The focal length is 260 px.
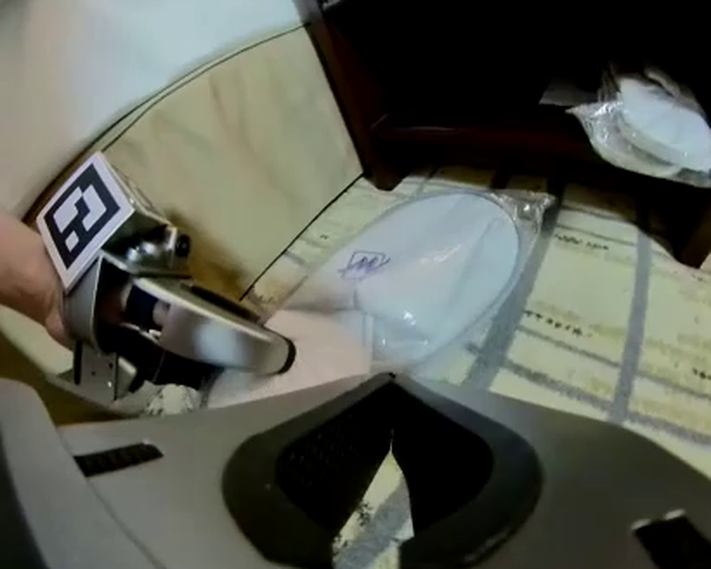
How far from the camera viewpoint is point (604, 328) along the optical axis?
18.5cm

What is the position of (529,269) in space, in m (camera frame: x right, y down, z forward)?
(0.191, -0.011, 0.252)

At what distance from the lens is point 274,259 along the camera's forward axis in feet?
1.400

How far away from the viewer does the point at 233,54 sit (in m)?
0.241

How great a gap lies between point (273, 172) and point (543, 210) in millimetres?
384

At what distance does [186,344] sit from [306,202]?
1.075ft

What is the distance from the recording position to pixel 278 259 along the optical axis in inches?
17.24

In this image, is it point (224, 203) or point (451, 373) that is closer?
point (451, 373)

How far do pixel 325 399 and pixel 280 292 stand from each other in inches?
12.40

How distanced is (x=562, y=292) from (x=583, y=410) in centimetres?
11.8

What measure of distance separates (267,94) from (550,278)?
0.422 meters

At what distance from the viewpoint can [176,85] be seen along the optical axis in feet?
0.725

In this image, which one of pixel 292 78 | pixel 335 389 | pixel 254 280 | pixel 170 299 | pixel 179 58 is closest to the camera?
pixel 335 389

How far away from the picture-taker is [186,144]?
26.1 cm

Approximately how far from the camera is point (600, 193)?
0.255m

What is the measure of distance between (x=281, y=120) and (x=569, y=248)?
0.416 meters

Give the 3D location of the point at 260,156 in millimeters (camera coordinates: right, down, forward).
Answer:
(-136, -173, 333)

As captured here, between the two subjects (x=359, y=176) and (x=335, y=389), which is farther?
(x=359, y=176)

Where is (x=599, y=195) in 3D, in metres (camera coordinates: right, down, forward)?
(0.333, -0.112, 0.255)

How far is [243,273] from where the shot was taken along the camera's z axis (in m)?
0.393

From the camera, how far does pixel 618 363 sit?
0.539 ft

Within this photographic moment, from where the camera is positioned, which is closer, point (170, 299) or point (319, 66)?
point (170, 299)

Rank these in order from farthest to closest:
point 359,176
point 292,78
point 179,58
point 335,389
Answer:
point 359,176 → point 292,78 → point 179,58 → point 335,389
